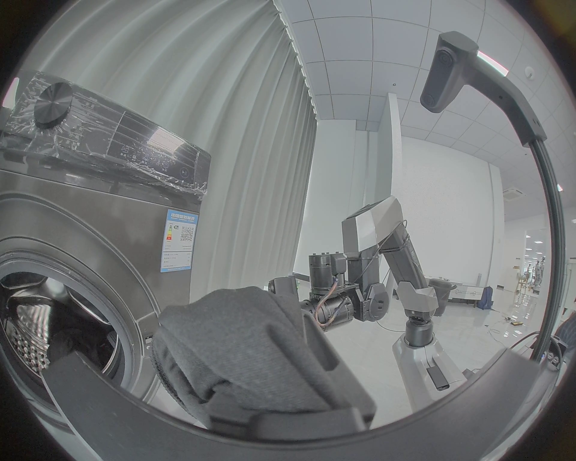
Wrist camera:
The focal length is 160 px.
I'd like the distance from the camera to the spot at pixel x=358, y=218. Roughly is fine.

0.3 meters

Estimate the camera's range to the spot at pixel x=331, y=227. Roughly is fine.

2.4 meters

Work out how far the spot at pixel x=372, y=126 is from the camera's viewpoint. Roughly is fine.

2.3 meters

Would you say the spot at pixel x=243, y=214 is behind the spot at pixel x=245, y=284, depth-wise, from the camera's view? Return a boolean.

false

Estimate depth: the spot at pixel x=417, y=316. Roughly is fine.

0.3 meters

what depth is the spot at pixel x=355, y=164 at
Roughly is fine.

2.4 meters

